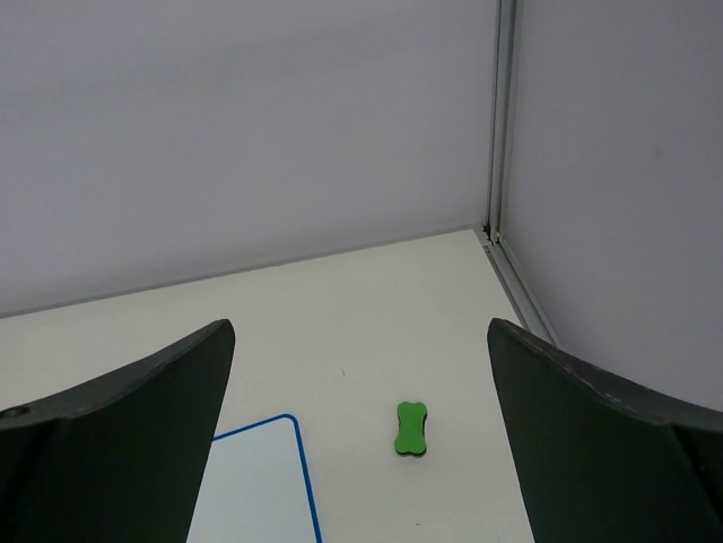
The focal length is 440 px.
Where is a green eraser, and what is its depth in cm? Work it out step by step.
Location: (410, 441)
Opposite edges: (409, 454), (411, 403)
Apparent size = sqrt((411 - 409)**2 + (454 - 403)**2) = 51 px
Physical size ~ 6.8 cm
Distance = focal length * physical size / apparent size = 440 * 6.8 / 51 = 58.7 cm
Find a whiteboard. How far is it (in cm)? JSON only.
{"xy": [254, 497], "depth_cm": 56.3}
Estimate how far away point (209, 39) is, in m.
0.632
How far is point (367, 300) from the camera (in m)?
0.788
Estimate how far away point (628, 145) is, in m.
0.453
